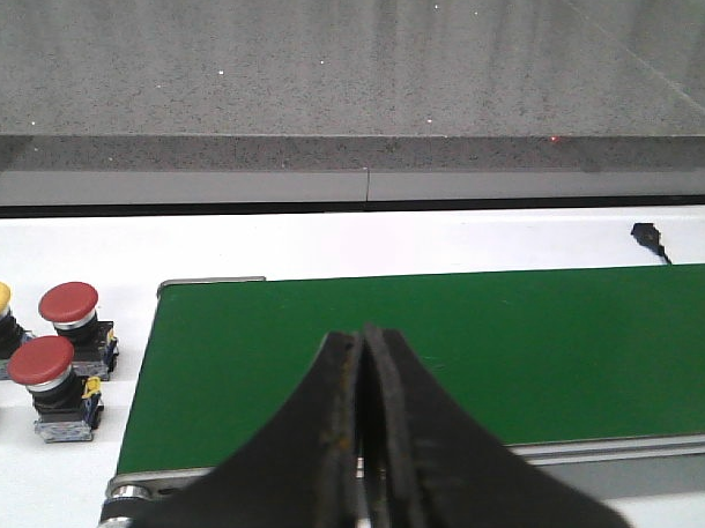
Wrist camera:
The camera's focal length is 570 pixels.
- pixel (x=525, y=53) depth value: 73.9cm.
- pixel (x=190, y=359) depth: 37.6cm.
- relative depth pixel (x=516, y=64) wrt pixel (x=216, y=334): 31.6cm.
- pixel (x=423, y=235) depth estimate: 59.5cm.
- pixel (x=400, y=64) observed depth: 69.6cm.
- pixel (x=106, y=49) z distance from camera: 68.7cm.
